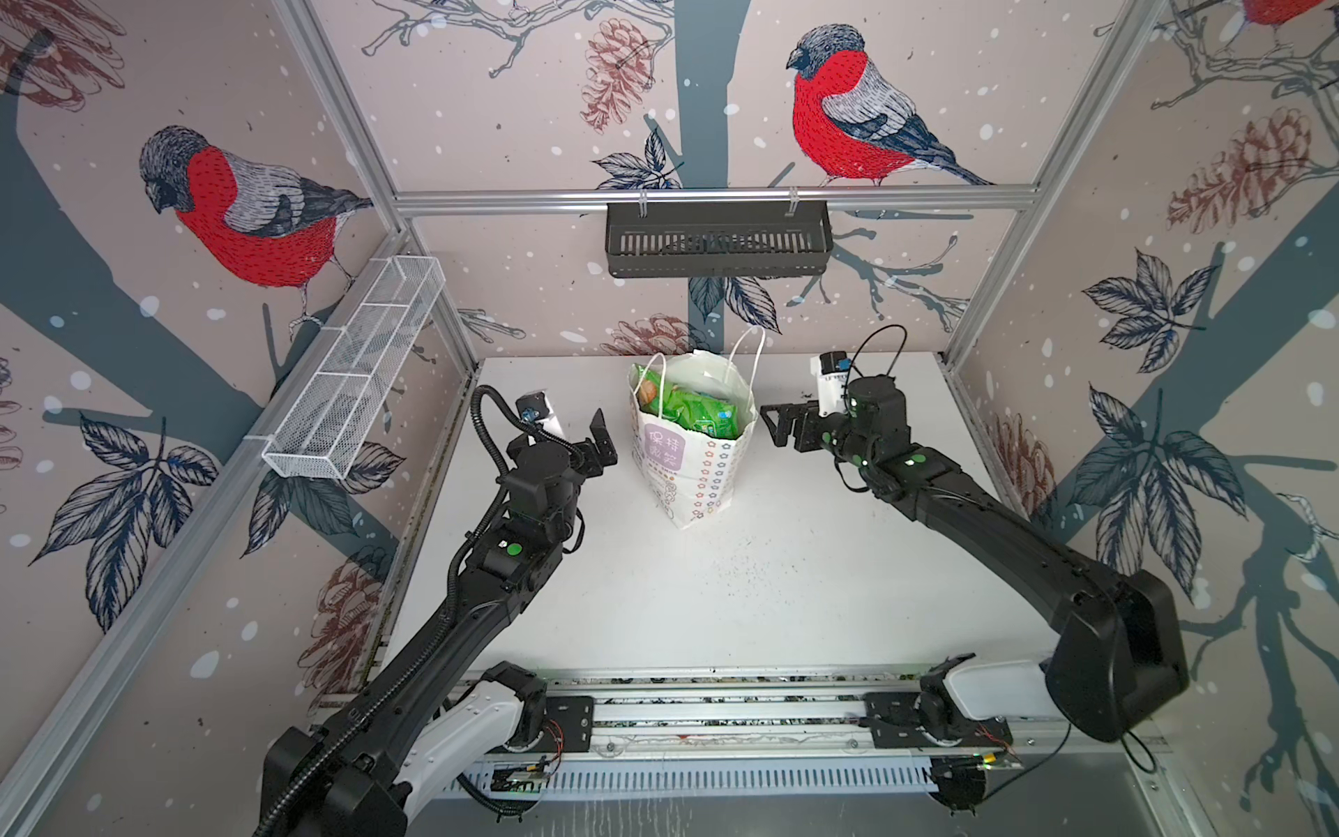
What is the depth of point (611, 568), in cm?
90.2
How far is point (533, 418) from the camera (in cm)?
62.1
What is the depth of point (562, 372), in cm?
122.4
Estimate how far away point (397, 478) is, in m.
0.985
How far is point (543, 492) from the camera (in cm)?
54.5
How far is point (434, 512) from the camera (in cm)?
97.6
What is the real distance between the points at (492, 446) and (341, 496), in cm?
48.9
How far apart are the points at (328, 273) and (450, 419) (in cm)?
45.0
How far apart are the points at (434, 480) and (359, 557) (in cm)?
23.2
